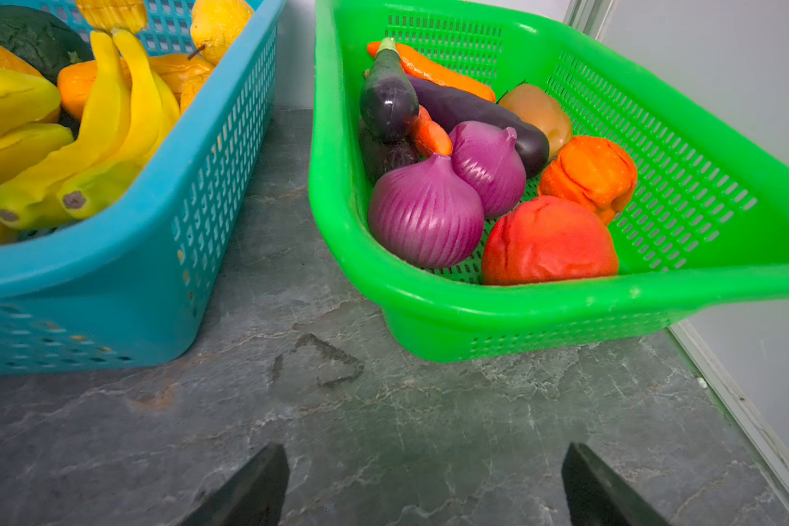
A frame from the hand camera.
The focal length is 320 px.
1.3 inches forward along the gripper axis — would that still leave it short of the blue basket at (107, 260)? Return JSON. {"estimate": false}
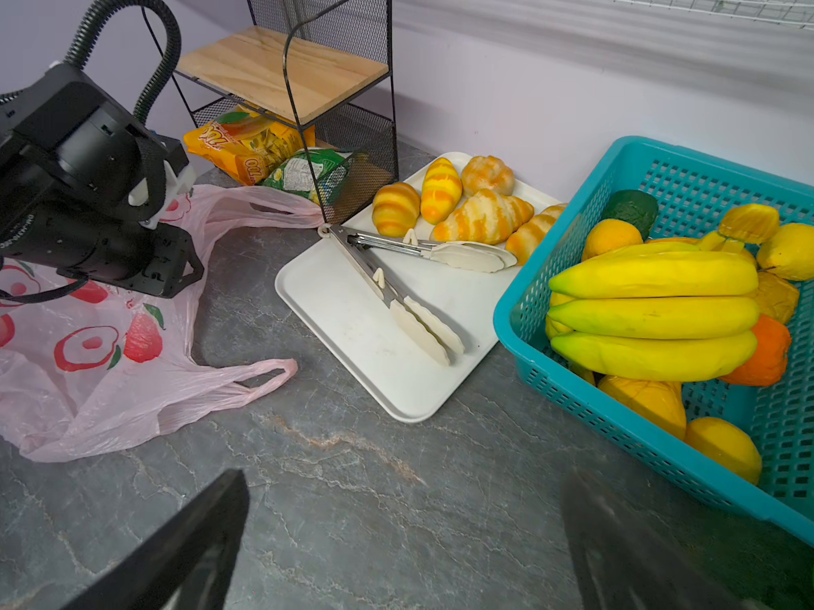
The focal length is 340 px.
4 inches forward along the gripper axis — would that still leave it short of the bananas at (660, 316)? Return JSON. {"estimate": true}
